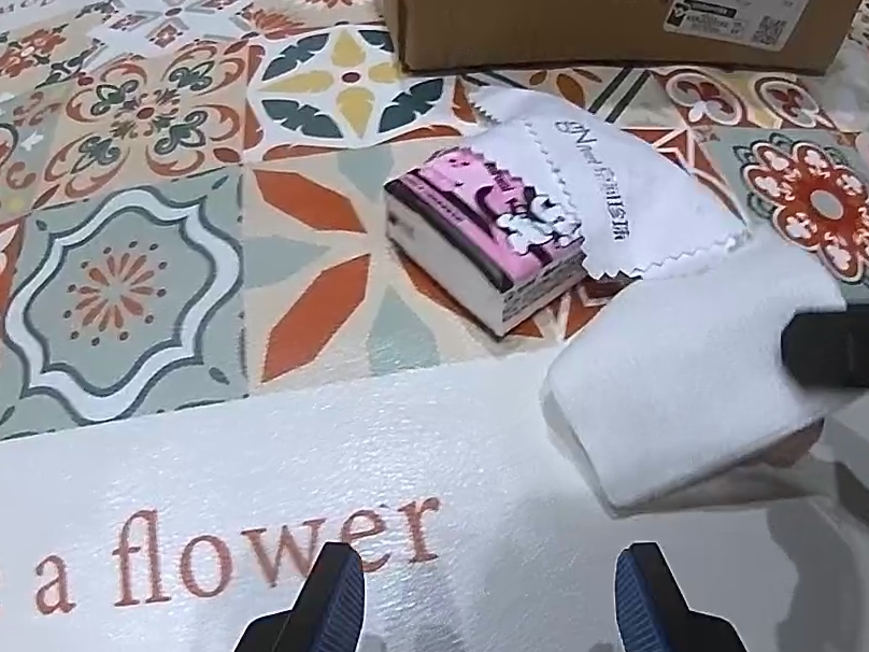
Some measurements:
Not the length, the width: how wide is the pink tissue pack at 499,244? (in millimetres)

My estimate is 39 millimetres.

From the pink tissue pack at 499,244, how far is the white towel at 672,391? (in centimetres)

~6.1 centimetres

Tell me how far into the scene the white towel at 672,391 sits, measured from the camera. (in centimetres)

About 16.2 centimetres.

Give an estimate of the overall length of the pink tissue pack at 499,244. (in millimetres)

I'd say 57 millimetres.

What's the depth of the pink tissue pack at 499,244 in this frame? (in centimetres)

It's roughly 17.7 centimetres from the lens.

